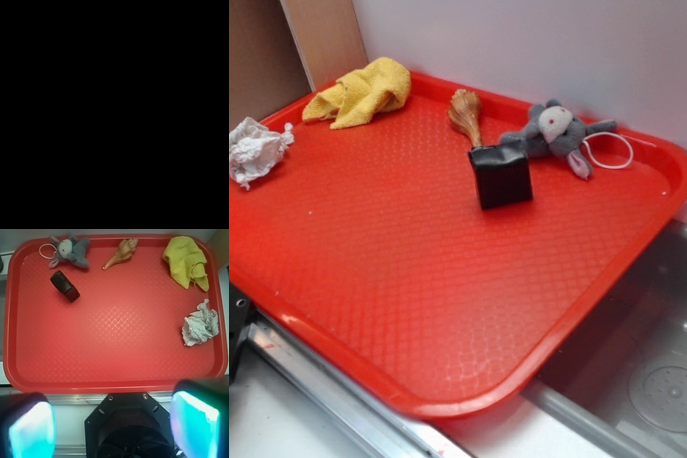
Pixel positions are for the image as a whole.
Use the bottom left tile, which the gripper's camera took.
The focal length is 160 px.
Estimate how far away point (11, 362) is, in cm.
28.3
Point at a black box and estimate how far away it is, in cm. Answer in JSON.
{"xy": [64, 286], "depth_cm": 27.3}
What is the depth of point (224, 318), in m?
0.310
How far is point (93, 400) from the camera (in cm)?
29.4
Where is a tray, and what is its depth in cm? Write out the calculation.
Pixel: (113, 354)
Endpoints: (4, 316), (222, 312)
Size in the image = √((222 - 4)² + (316 - 312)²) = 218 px
Actual size ≈ 41.1 cm
Depth = focal length × actual size / size in the image = 160 × 41.1 / 218 = 30.2 cm
